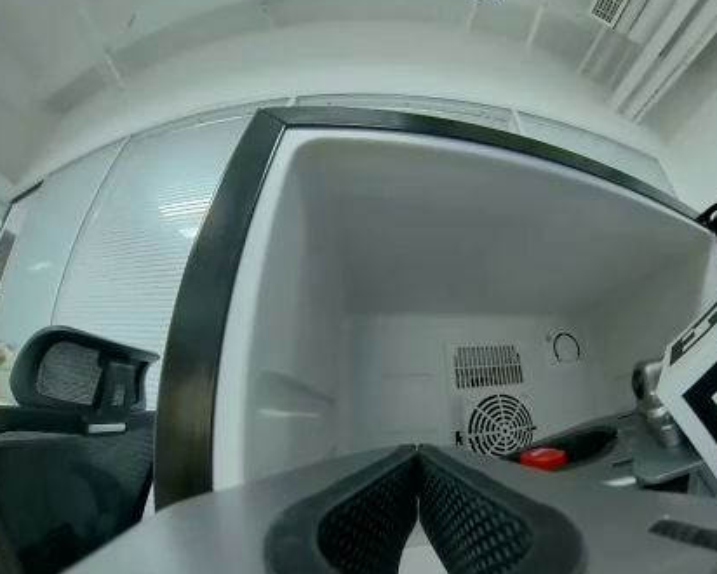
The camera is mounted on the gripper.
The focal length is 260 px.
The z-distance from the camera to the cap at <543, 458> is 11.7 centimetres.
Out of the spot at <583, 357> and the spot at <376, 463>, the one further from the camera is the spot at <583, 357>.
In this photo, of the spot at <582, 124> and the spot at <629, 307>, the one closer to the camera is the spot at <629, 307>.
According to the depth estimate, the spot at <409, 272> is 21.2 centimetres from the camera.
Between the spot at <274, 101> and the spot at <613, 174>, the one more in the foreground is the spot at <613, 174>.
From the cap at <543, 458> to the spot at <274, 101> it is 159.8 centimetres.
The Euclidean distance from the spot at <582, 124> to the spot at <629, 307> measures 152.5 centimetres.
